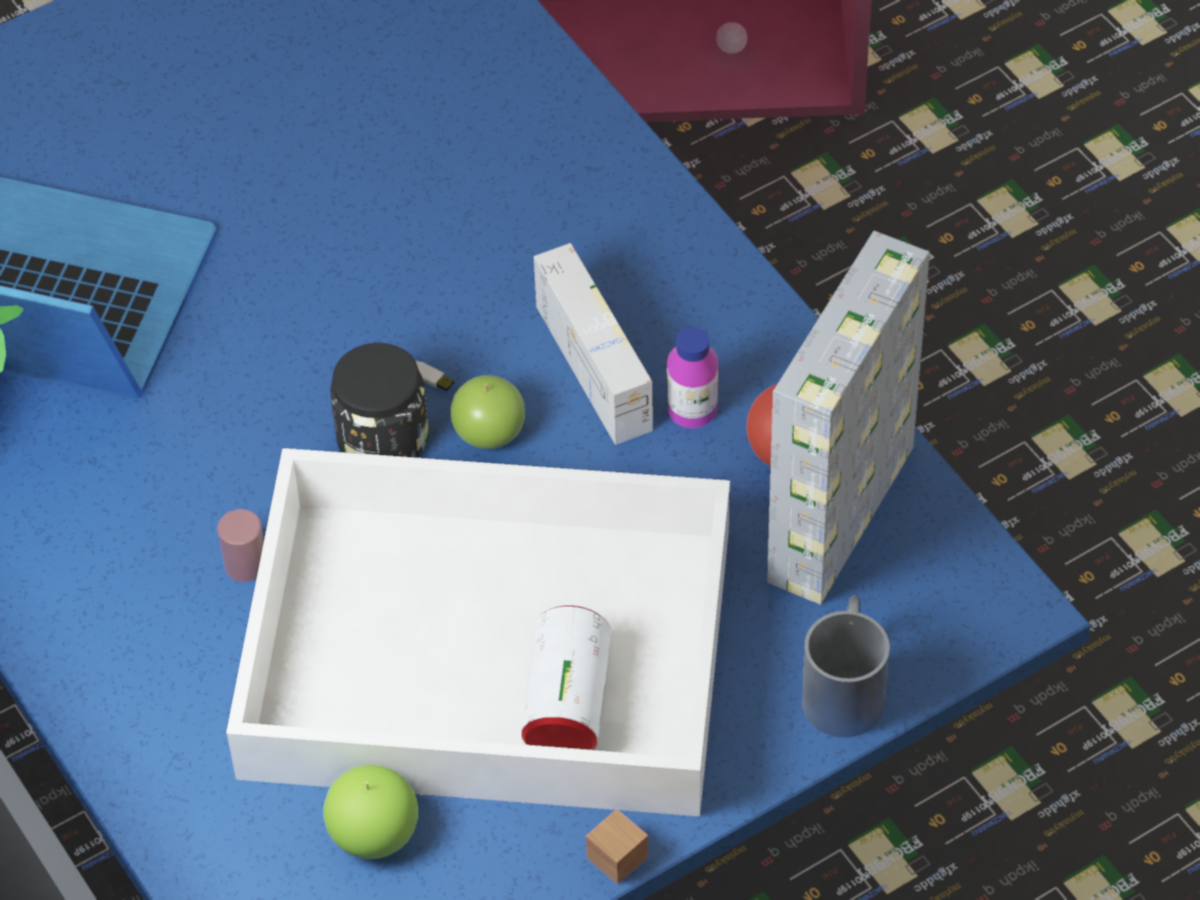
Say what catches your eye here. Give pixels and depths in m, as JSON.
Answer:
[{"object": "box", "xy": [593, 344], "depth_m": 3.215}, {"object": "cylinder", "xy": [241, 544], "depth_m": 3.111}]

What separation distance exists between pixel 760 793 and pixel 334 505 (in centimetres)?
48.4

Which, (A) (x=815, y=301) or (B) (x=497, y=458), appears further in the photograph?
(A) (x=815, y=301)

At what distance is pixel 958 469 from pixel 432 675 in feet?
3.968

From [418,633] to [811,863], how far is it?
0.863m

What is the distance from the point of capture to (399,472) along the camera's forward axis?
3.145m

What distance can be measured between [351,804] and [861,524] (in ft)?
1.784

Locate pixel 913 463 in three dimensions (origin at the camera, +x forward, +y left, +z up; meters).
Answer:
(3.222, -0.286, -0.012)

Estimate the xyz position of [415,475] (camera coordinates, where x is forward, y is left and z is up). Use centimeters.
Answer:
(314.6, 16.4, -2.3)

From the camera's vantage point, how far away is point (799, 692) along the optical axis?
307.7 centimetres

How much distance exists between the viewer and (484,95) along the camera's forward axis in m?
3.504

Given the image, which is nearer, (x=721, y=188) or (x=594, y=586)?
(x=594, y=586)

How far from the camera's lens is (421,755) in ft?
9.750

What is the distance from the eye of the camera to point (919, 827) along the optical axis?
12.653 feet

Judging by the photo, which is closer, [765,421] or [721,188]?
[765,421]

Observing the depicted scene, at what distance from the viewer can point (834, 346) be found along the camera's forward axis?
2948mm

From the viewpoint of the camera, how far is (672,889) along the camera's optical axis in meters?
3.817

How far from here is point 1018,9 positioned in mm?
4585
